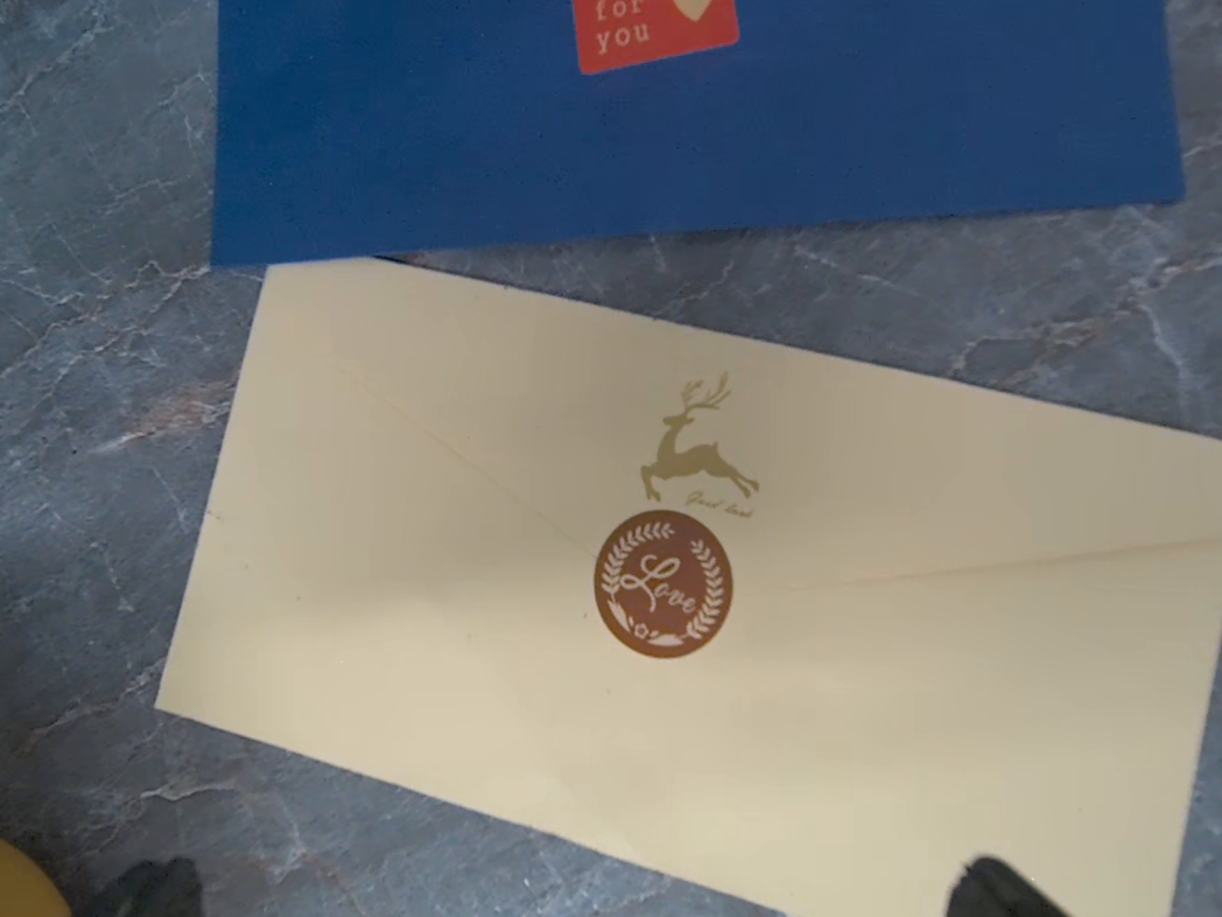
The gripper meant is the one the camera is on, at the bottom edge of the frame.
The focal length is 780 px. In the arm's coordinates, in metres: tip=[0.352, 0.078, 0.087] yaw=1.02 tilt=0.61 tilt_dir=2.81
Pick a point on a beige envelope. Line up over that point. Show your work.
Beige envelope: at (686, 728)
Where the gripper would land: (628, 750)
Offset right in the picture ≈ 0.013 m
Offset up in the picture ≈ 0.005 m
Picture right, in the arm's axes = (cos(yaw), sin(yaw)) = (cos(1.02), sin(1.02)) = (0.523, 0.852)
Picture up, in the arm's axes = (-sin(yaw), cos(yaw)) = (-0.852, 0.523)
Move = offset right × picture right + offset up × picture up = 0.013 × (0.523, 0.852) + 0.005 × (-0.852, 0.523) = (0.003, 0.014) m
Goal = tip + move = (0.352, 0.078) + (0.003, 0.014) = (0.355, 0.092) m
Length of the move = √(0.003² + 0.014²) = 0.014 m
Lined up already (within 0.02 m)? 0.014 < 0.02, so yes
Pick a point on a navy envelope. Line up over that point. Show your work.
Navy envelope: at (686, 134)
Where the gripper would land: (628, 750)
Offset right in the picture ≈ 0.015 m
Offset up in the picture ≈ 0.129 m
Picture right, in the arm's axes = (cos(yaw), sin(yaw)) = (cos(1.02), sin(1.02)) = (0.523, 0.852)
Picture up, in the arm's axes = (-sin(yaw), cos(yaw)) = (-0.852, 0.523)
Move = offset right × picture right + offset up × picture up = 0.015 × (0.523, 0.852) + 0.129 × (-0.852, 0.523) = (-0.102, 0.080) m
Goal = tip + move = (0.352, 0.078) + (-0.102, 0.080) = (0.250, 0.158) m
Length of the move = √((-0.102)² + 0.080²) = 0.130 m
Lined up already (within 0.02 m)? 0.130 ≥ 0.02, so no
